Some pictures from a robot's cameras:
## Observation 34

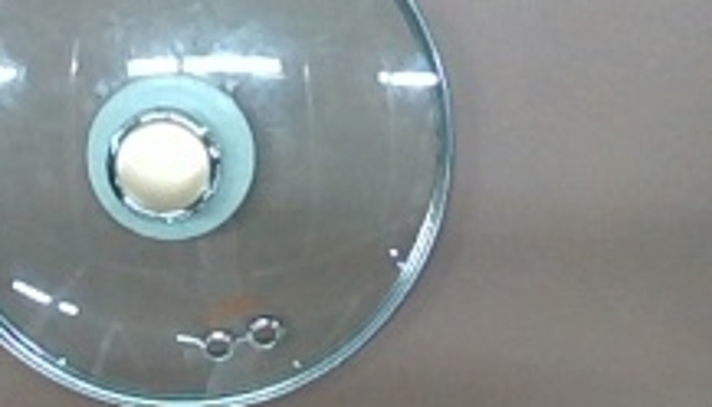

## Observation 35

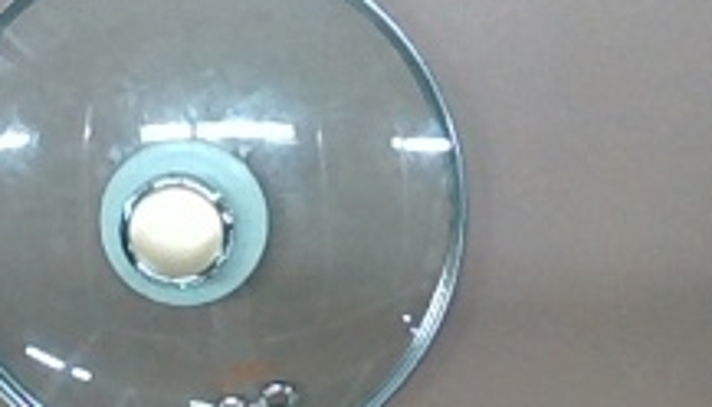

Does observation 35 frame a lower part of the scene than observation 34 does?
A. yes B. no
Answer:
B
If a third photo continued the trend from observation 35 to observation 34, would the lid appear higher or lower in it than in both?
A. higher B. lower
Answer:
A
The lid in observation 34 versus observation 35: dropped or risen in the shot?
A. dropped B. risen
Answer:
B
